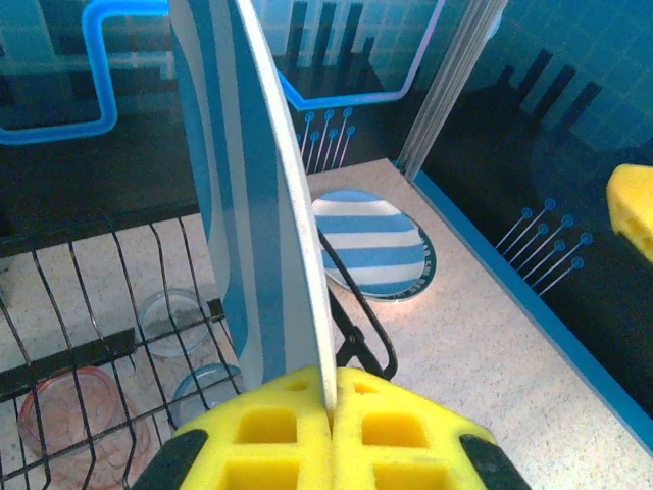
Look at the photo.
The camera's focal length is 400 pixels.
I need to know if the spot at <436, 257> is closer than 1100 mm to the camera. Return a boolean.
True

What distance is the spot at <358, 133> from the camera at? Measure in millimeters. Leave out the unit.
721

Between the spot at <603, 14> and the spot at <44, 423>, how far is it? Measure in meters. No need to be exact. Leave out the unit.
0.72

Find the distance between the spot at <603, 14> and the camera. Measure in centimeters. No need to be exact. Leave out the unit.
50

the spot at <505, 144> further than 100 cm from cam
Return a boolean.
False

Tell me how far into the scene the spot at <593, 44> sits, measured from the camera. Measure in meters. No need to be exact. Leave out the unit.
0.52

